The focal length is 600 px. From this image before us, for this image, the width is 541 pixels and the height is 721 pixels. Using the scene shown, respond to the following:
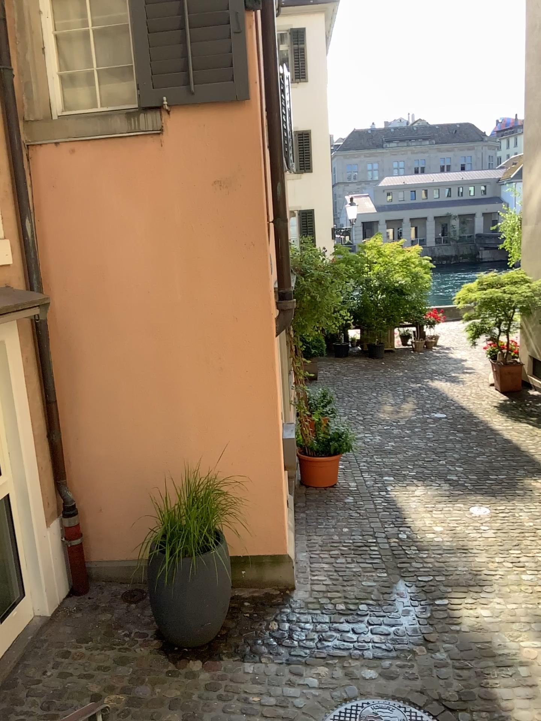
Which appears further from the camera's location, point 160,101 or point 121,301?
point 121,301

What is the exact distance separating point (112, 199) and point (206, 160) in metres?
0.72

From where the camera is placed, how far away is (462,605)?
13.9 feet

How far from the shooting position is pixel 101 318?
14.2ft

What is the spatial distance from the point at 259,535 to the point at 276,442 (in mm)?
767

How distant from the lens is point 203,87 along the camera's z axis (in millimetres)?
3881

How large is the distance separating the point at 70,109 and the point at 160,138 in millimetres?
802

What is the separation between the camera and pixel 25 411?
157 inches

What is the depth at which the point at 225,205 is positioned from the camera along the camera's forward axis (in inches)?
161

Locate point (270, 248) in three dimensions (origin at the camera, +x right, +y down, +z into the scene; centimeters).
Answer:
(-1, -77, 415)

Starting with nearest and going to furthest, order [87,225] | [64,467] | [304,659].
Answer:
1. [304,659]
2. [87,225]
3. [64,467]

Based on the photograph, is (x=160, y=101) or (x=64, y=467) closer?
(x=160, y=101)

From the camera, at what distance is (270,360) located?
425 centimetres

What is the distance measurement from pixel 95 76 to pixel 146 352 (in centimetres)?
200

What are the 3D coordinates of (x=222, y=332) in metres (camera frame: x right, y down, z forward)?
(-0.35, -0.19, 4.27)

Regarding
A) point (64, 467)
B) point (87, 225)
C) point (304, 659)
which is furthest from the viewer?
point (64, 467)

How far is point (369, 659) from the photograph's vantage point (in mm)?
3748

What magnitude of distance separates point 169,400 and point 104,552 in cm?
135

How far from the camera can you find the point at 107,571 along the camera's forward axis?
463cm

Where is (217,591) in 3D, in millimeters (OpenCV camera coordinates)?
(-351, 1496, 3836)

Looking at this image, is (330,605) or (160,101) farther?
(330,605)

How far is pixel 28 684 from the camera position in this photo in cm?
357

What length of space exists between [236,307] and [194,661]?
7.64ft
